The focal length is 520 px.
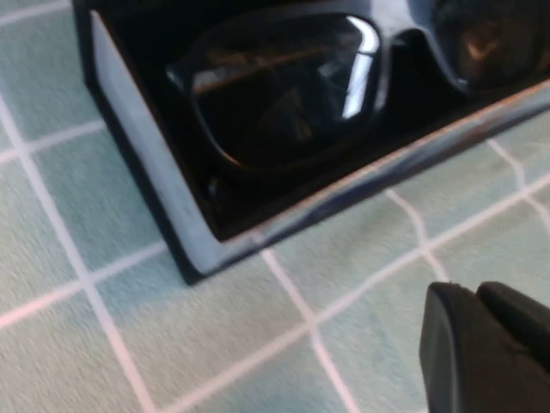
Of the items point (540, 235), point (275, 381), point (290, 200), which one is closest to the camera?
point (290, 200)

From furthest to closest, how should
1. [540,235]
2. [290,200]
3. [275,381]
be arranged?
1. [540,235]
2. [275,381]
3. [290,200]

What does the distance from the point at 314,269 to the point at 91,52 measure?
87mm

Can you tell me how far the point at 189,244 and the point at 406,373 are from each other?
74 mm

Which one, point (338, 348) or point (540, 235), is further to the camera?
point (540, 235)

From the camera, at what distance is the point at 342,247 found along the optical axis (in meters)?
0.16

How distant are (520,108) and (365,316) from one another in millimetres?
85

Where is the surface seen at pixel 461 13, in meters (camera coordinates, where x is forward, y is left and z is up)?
(0.160, -0.058, 0.061)

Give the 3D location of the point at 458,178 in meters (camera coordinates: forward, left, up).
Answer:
(0.177, -0.063, 0.012)

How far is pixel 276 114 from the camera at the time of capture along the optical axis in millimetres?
131

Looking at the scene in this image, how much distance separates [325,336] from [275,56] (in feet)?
0.26

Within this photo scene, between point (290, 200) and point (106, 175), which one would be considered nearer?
point (290, 200)

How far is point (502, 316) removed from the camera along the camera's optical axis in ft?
0.33

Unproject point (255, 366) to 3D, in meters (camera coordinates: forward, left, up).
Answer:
(0.143, 0.004, -0.042)

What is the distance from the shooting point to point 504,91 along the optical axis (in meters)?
0.15

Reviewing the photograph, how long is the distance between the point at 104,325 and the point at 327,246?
68 millimetres

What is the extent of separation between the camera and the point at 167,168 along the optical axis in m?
0.12

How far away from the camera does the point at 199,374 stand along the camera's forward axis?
0.14 metres

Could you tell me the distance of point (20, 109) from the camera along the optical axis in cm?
15.0

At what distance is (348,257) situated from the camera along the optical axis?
15.9 centimetres

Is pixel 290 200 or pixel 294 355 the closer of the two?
pixel 290 200

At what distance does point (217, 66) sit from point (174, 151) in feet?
0.09

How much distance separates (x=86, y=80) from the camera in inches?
6.16
